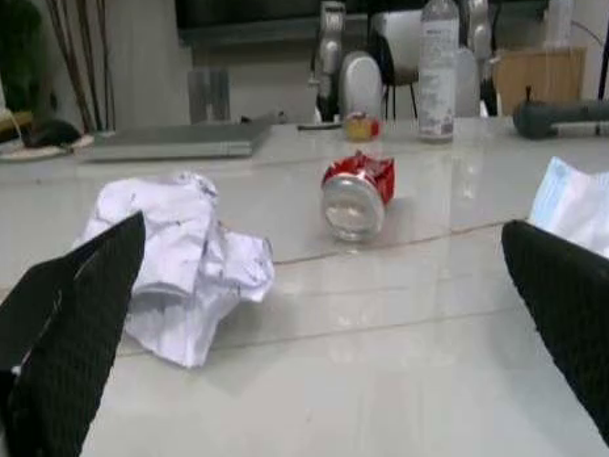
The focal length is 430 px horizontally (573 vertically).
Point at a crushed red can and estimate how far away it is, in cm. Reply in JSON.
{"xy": [357, 185], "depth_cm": 34.6}
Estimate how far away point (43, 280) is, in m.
0.088
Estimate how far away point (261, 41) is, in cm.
238.1
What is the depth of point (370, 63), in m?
0.904
